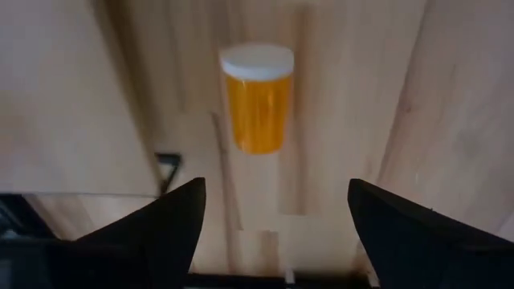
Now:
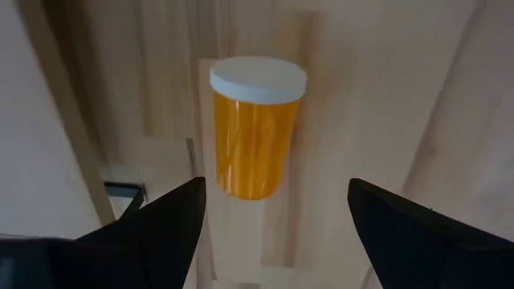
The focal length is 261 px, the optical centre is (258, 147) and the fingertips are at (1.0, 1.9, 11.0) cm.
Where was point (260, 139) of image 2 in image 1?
[263, 111]
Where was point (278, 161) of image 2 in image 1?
[279, 128]
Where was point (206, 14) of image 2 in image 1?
[221, 12]
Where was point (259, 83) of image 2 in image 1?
[258, 65]
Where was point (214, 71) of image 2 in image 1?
[224, 58]
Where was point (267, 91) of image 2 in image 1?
[264, 72]
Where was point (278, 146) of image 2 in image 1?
[278, 115]
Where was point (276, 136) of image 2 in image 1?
[276, 106]
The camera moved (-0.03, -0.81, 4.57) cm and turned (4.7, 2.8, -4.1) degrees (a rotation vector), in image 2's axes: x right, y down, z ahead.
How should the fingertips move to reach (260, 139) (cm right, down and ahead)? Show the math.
In image 1: (263, 111)
Lens distortion: small
With the camera's turn undone = (263, 111) rotated by (-4.7, -2.8, 4.1) degrees = (252, 133)
Parallax in x = 252 − 260 = -8 px, too small to triangulate
Estimated depth ≈ 11.7 cm
Right of the camera = (x − centre x) × depth / focal length = (260 − 258) × 11.7 / 261 = 0.1 cm
Down from the camera = (y − centre y) × depth / focal length = (139 − 147) × 11.7 / 261 = -0.4 cm
Offset = (right, down, depth) − fingertips = (0.1, -0.4, 11.7) − (1.0, 1.9, 11.0) = (-0.9, -2.3, 0.7) cm
Between the fingers? no
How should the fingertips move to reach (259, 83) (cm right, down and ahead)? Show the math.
In image 1: (258, 65)
Lens distortion: small
With the camera's turn undone = (258, 65) rotated by (-4.7, -2.8, 4.1) degrees = (250, 88)
Parallax in x = 250 − 259 = -9 px, too small to triangulate
Estimated depth ≈ 10.6 cm
Right of the camera = (x − centre x) × depth / focal length = (259 − 258) × 10.6 / 261 = 0.0 cm
Down from the camera = (y − centre y) × depth / focal length = (83 − 147) × 10.6 / 261 = -2.6 cm
Offset = (right, down, depth) − fingertips = (0.0, -2.6, 10.6) − (1.0, 1.9, 11.0) = (-1.0, -4.5, -0.4) cm
Between the fingers? no
